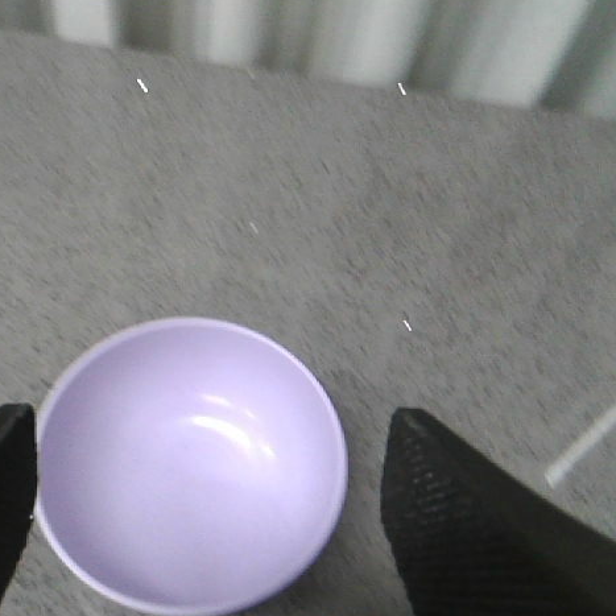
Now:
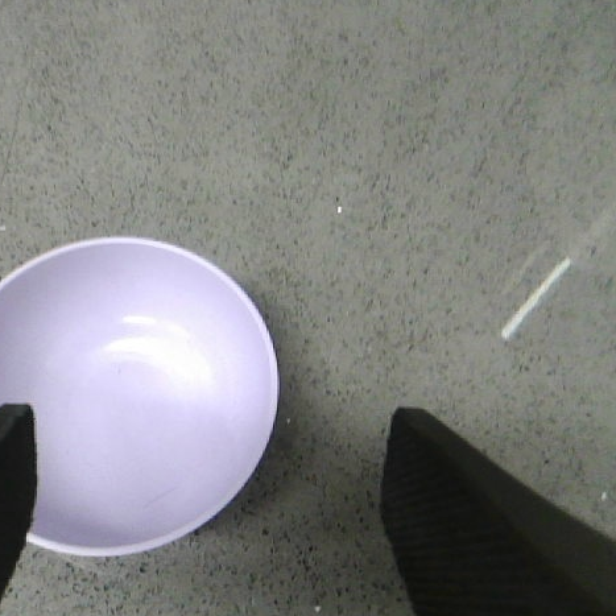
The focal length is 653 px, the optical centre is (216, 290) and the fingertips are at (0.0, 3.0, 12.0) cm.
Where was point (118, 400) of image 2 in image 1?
[184, 475]
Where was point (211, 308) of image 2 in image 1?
[285, 395]
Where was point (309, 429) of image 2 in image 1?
[365, 530]
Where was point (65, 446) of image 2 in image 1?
[133, 511]
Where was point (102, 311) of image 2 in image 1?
[180, 388]
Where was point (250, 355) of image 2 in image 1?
[316, 446]
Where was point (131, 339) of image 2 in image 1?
[203, 418]
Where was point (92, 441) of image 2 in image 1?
[157, 510]
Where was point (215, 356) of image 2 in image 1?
[281, 444]
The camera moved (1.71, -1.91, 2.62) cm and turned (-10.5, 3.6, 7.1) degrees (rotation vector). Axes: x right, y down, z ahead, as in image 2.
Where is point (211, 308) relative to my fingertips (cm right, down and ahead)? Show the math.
Match in image 1: (285, 395)
Lens distortion: small
With the camera's turn undone = (285, 395) rotated by (10.5, -3.6, -7.1) degrees = (248, 268)
Parallax in y = 268 - 308 = -40 px
Pixels from centre = 268 - 290 = -22 px
Depth = (focal length × move down - pixels from centre × move ahead) / parallax = (653 × (-1.91) - (-22) × 2.62) / (-40) = (-1247.23 - (-57.64)) / (-40) = -1189.59 / (-40) = 29.7 cm
Right of the camera = (x - centre x) × depth / focal length = (211 - 216) × 29.7 / 653 = -0.2 cm
Down from the camera = (y - centre y) × depth / focal length = (308 - 290) × 29.7 / 653 = 0.8 cm
From the fingertips = (right, down, depth) - fingertips = (-0.2, 0.8, 29.7) - (0.0, 3.0, 12.0) = (-0.2, -2.2, 17.7) cm
Between the fingers? no
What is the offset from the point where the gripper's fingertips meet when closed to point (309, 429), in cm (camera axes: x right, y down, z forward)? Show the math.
Match in image 1: (365, 530)
Lens distortion: small
With the camera's turn undone = (365, 530) rotated by (10.5, -3.6, -7.1) degrees = (336, 383)
Parallax in y = 383 - 429 = -46 px
Pixels from centre = 383 - 290 = 93 px
Depth = (focal length × move down - pixels from centre × move ahead) / parallax = (653 × (-1.91) - 93 × 2.62) / (-46) = (-1247.23 - 243.66) / (-46) = -1490.89 / (-46) = 32.4 cm
Right of the camera = (x - centre x) × depth / focal length = (309 - 216) × 32.4 / 653 = 4.6 cm
Down from the camera = (y - centre y) × depth / focal length = (429 - 290) × 32.4 / 653 = 6.9 cm
From the fingertips = (right, down, depth) - fingertips = (4.6, 6.9, 32.4) - (0.0, 3.0, 12.0) = (4.6, 3.9, 20.4) cm
Between the fingers? no
